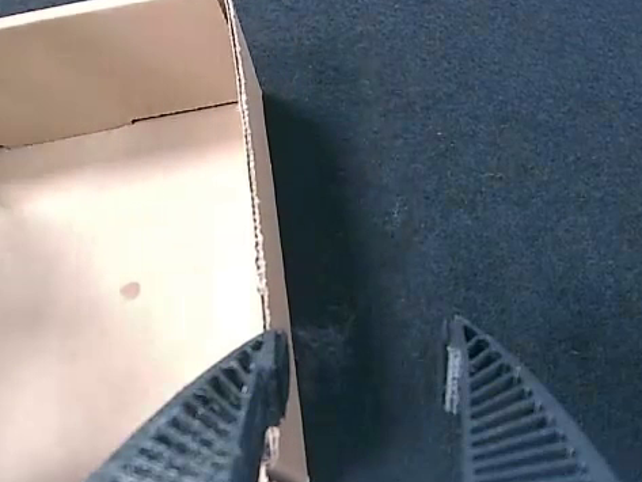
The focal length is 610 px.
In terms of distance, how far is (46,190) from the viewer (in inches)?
9.32

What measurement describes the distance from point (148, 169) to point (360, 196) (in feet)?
0.264

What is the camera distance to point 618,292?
0.185m

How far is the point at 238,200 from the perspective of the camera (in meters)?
0.221

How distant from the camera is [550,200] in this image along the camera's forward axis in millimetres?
202

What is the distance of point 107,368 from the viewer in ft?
0.657

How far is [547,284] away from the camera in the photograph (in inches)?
7.46

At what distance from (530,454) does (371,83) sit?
0.169m

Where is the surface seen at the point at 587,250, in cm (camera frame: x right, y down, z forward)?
(8.4, 0.3, 19.2)

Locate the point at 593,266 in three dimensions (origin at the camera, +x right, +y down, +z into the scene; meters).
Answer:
(0.085, 0.008, 0.190)

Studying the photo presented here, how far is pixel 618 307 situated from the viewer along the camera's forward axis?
18.3cm

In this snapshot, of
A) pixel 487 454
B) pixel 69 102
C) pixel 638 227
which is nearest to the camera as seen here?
pixel 487 454

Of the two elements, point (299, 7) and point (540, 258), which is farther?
point (299, 7)

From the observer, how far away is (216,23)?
0.672ft

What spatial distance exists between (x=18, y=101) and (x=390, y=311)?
15.1 cm

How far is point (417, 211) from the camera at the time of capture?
0.209 meters

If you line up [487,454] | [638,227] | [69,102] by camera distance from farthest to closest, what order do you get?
[69,102], [638,227], [487,454]

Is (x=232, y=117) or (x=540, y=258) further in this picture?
(x=232, y=117)

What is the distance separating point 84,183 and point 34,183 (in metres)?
0.020

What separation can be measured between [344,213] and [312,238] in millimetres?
14

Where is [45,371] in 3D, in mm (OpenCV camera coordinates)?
(-89, 42, 204)

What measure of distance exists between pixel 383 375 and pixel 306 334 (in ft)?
0.092
